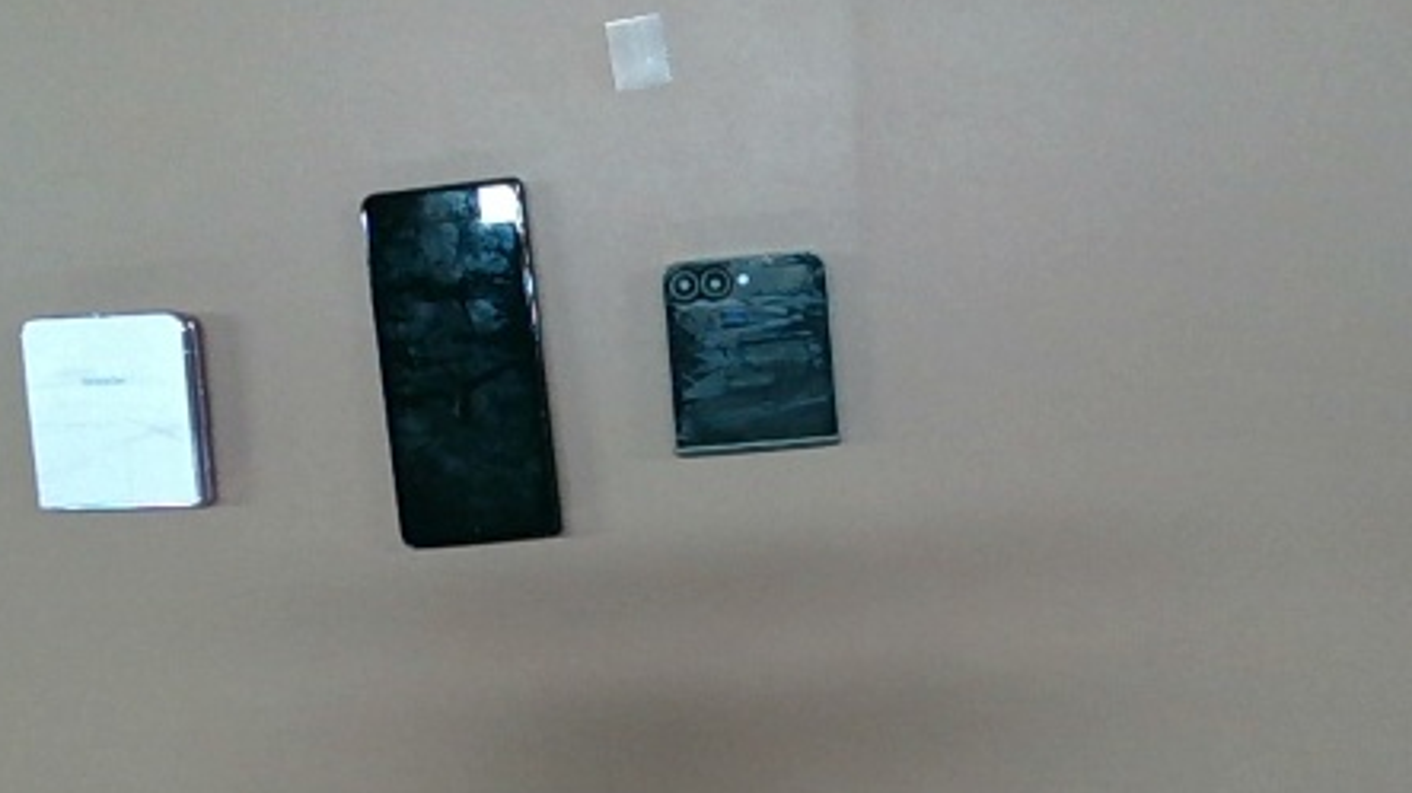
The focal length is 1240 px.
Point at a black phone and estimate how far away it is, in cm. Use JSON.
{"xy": [447, 250], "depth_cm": 53.1}
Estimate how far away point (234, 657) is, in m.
0.560
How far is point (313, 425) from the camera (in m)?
0.548
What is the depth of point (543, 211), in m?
0.535
